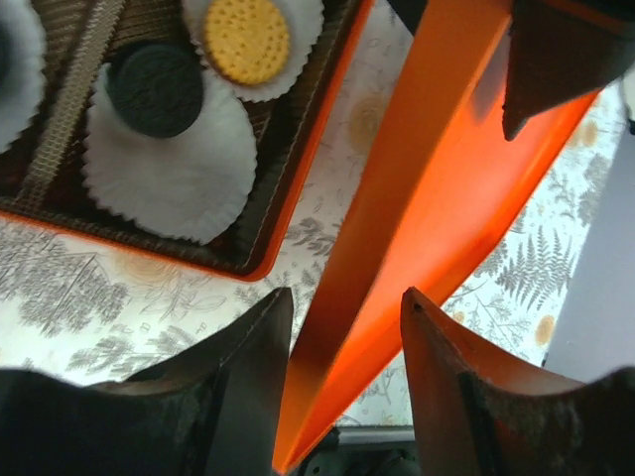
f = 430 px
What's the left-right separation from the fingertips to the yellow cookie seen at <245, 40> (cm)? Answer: 5.5 centimetres left
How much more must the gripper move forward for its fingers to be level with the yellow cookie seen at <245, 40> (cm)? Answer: 15.3 centimetres
